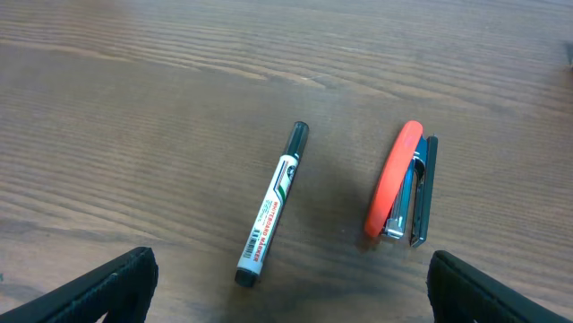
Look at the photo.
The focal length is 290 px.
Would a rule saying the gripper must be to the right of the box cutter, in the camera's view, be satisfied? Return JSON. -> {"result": "no"}
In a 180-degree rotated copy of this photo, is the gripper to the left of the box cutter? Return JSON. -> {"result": "no"}
